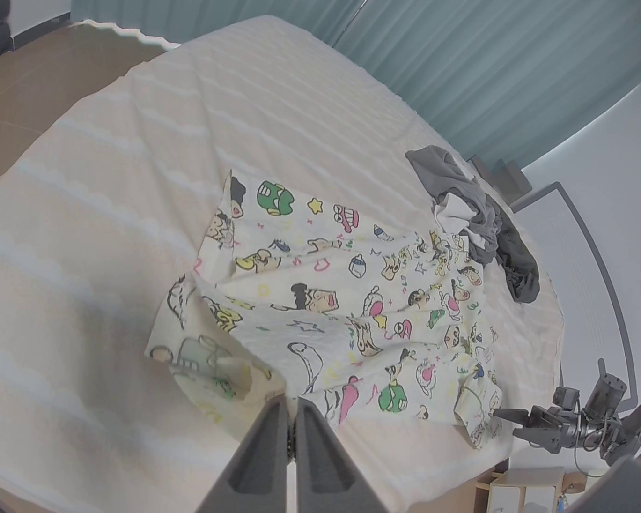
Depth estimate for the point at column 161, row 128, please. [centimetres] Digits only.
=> 24.6
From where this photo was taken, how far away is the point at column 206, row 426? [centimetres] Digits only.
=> 14.4
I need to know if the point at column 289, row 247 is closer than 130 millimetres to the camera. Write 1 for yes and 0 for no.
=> 0
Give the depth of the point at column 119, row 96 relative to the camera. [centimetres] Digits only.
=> 23.0
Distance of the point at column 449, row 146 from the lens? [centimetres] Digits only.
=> 122.0
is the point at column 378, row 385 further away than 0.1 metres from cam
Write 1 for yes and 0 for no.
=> 1
